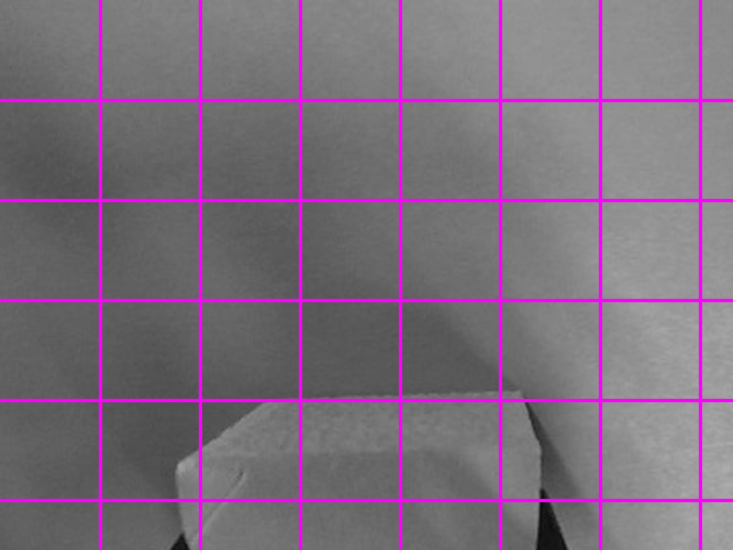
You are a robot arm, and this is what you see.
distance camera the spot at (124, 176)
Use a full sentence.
In this image, the depth of the spot at (124, 176) is roughly 19.6 cm.

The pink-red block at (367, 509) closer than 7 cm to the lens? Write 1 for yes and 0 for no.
0

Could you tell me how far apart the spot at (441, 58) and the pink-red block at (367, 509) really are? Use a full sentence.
Measured point to point, the spot at (441, 58) and the pink-red block at (367, 509) are 10.6 cm apart.

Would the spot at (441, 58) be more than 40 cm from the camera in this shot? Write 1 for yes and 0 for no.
0

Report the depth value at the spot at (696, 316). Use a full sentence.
Measured from the camera, the spot at (696, 316) is 17.5 cm away.

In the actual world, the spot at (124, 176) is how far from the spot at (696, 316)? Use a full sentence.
As the crow flies, the spot at (124, 176) to the spot at (696, 316) is 13.8 cm.

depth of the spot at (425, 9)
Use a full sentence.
In camera coordinates, the spot at (425, 9) has a depth of 18.4 cm.

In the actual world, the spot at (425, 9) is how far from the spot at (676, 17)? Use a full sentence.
The distance separating the spot at (425, 9) and the spot at (676, 17) is roughly 5.8 cm.

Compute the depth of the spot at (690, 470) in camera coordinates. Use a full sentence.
The estimated depth of the spot at (690, 470) from the camera is 17.6 cm.

